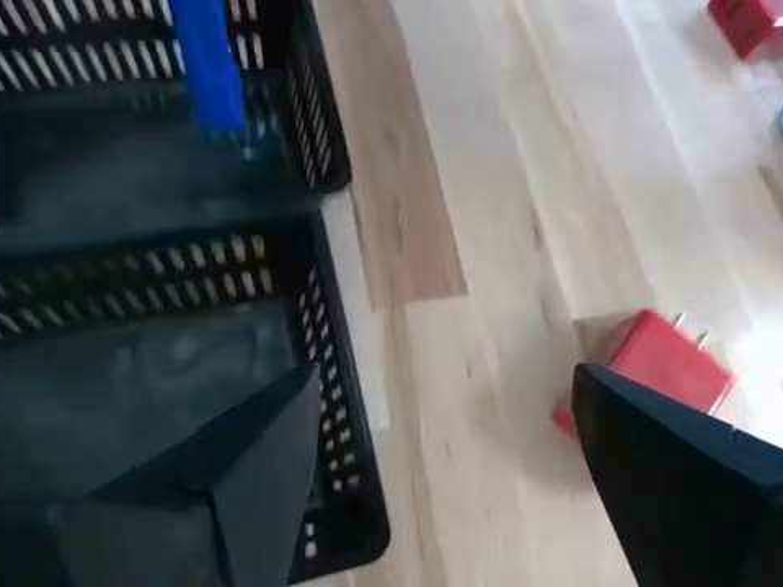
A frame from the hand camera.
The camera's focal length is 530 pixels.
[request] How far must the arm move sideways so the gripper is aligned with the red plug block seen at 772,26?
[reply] right by 18.9 cm
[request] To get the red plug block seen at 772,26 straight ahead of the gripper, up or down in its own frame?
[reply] up
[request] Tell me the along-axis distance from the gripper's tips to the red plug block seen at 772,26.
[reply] 22.5 cm
